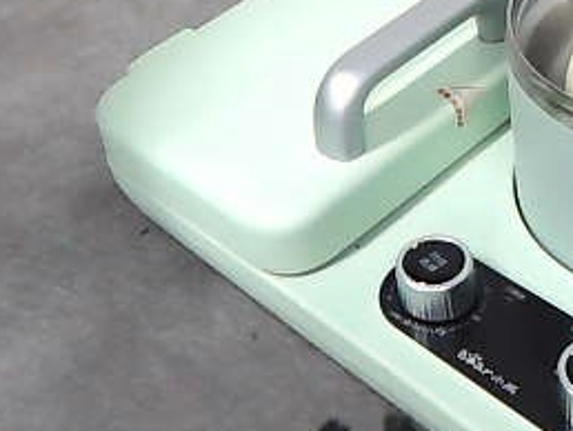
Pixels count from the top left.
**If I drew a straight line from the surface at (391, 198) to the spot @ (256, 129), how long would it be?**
2.9 inches.

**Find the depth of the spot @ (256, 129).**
18.9 inches.

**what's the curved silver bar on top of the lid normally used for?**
lifting the lid

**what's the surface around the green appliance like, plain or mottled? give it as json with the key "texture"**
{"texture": "mottled"}

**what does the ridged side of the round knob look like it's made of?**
it looks like shiny metal or metal-look plastic.

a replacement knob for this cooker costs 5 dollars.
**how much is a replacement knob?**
a replacement knob costs 5 dollars.

